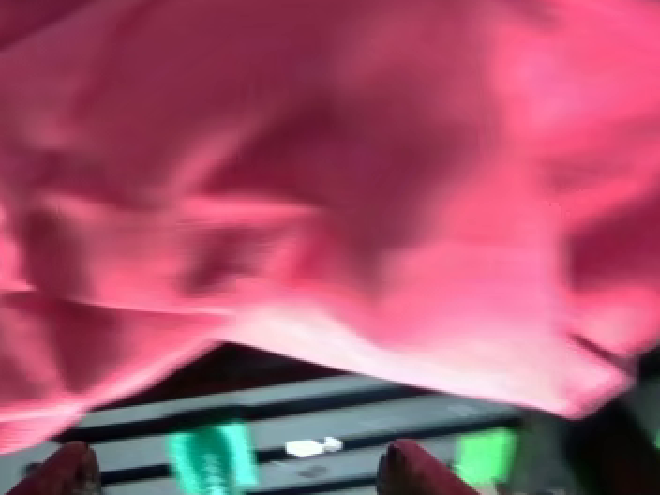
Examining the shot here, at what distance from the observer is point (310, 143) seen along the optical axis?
0.371ft

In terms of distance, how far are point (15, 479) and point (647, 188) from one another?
170 millimetres

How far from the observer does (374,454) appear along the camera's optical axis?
0.607 ft

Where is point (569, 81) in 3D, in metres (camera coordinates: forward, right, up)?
(0.137, 0.049, 0.035)

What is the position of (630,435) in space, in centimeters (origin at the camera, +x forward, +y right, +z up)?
(18.0, 8.2, -5.2)

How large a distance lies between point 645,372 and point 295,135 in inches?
5.27

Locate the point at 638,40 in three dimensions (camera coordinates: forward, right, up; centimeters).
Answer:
(13.5, 6.2, 4.2)

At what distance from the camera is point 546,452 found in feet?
0.634

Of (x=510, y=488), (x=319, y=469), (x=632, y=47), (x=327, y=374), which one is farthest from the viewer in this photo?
(x=510, y=488)

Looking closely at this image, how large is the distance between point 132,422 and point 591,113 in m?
0.134

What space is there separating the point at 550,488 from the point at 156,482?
124 millimetres

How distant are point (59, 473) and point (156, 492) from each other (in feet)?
0.352

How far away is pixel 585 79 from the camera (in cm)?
13.8

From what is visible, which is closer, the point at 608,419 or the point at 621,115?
the point at 621,115

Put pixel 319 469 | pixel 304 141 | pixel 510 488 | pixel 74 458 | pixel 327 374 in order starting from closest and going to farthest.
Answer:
1. pixel 74 458
2. pixel 304 141
3. pixel 327 374
4. pixel 319 469
5. pixel 510 488

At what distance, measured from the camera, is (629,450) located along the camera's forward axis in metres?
0.176

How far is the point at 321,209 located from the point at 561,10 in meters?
0.062

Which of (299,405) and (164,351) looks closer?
(164,351)

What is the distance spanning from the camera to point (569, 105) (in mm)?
140

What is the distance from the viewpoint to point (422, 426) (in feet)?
0.599

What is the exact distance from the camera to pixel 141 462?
6.44 inches

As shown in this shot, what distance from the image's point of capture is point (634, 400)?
18.8 cm

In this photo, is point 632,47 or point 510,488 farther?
point 510,488
